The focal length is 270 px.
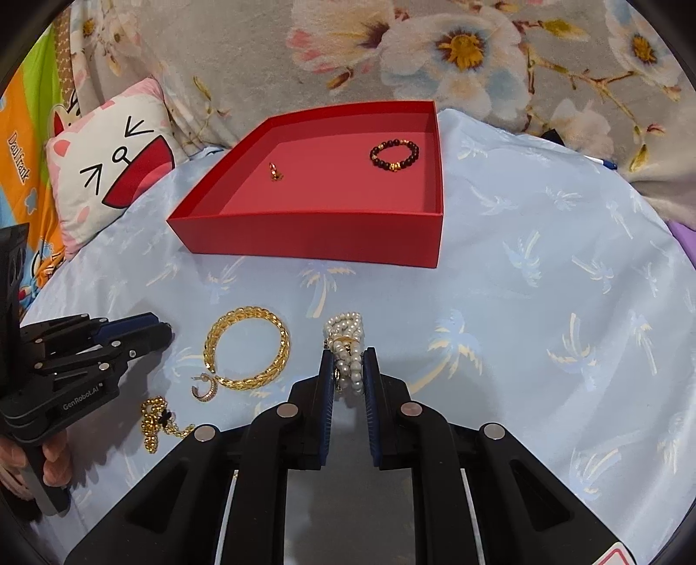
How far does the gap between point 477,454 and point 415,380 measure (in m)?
0.072

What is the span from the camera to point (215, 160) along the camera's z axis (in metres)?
0.410

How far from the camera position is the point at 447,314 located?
0.513 ft

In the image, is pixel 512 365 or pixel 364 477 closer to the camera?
pixel 364 477

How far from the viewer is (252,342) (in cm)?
16.2

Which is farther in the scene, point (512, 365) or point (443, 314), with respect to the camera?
point (443, 314)

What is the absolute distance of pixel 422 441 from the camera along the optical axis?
0.063m

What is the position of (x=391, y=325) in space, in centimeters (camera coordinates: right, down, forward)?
(2.5, 1.9, 15.7)

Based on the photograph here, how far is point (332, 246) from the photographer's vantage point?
18.6cm

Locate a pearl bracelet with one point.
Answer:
[346, 343]

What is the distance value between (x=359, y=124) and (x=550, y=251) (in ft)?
0.940

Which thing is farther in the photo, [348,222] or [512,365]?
[348,222]

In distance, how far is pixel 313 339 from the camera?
0.519 feet

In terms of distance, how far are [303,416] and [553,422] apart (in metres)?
0.126

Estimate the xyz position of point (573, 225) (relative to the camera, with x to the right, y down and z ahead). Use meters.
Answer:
(0.209, -0.062, 0.182)

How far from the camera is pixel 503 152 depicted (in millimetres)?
254

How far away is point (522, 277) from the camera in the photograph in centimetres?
16.5

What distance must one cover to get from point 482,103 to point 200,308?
0.445m
